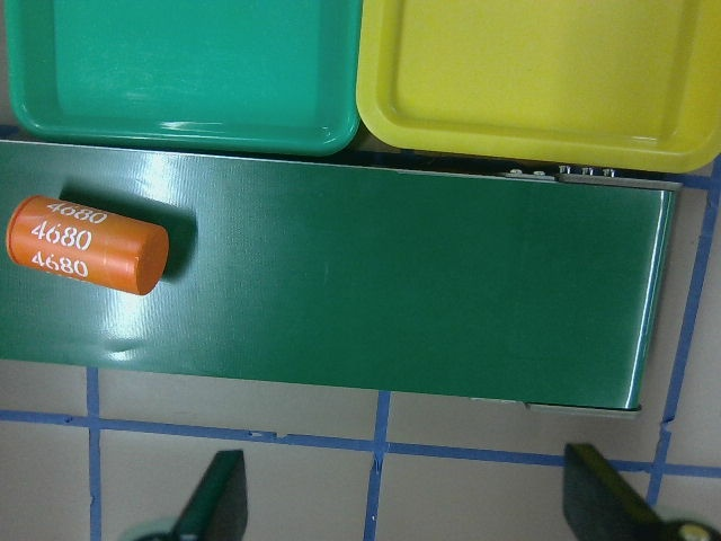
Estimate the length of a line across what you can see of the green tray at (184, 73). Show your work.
Actual size ≈ 24.8 cm
Edge pixels: (10, 77), (355, 77)
Size in the image = 355 − 10 = 345 px
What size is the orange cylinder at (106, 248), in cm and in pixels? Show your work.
Actual size ≈ 9.7 cm
Edge pixels: (9, 225), (165, 263)
Size in the image = √((165 − 9)² + (263 − 225)²) = 161 px
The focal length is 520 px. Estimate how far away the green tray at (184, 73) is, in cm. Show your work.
Depth = focal length × actual size / size in the image = 520 × 24.8 / 345 = 37.4 cm
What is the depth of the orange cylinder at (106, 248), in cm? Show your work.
Depth = focal length × actual size / size in the image = 520 × 9.7 / 161 = 31.3 cm
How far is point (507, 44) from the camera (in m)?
0.382
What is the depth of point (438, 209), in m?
0.340
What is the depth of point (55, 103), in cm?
39.7
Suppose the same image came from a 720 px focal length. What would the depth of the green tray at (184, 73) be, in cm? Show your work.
Depth = focal length × actual size / size in the image = 720 × 24.8 / 345 = 51.8 cm
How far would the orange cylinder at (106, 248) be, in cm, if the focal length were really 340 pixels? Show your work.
Depth = focal length × actual size / size in the image = 340 × 9.7 / 161 = 20.5 cm
